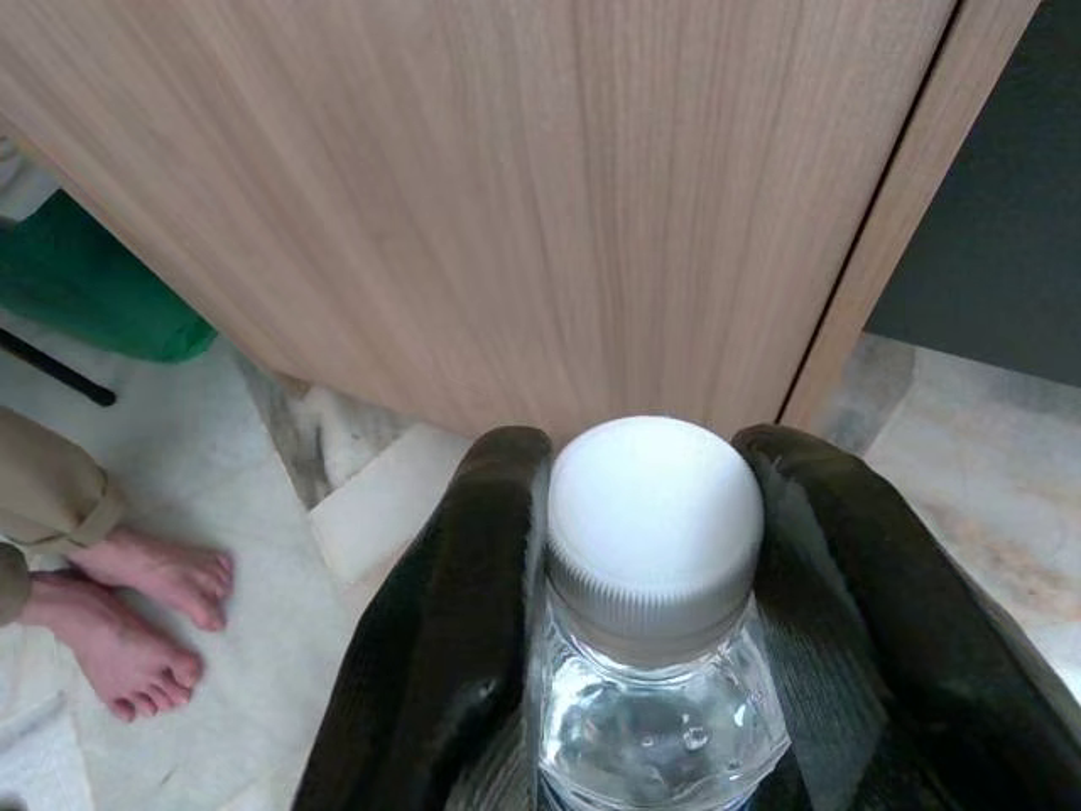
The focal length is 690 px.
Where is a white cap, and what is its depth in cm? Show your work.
Location: (654, 502)
Edges: (656, 418), (656, 659)
Apparent span = 659 - 418 = 241 px
Physical span: about 3.1 cm
Distance from the camera = focal length * physical span / apparent span = 690 * 3.1 / 241 = 8.9 cm
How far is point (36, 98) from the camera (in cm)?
41.6
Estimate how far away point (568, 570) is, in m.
0.079
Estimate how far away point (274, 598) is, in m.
0.793
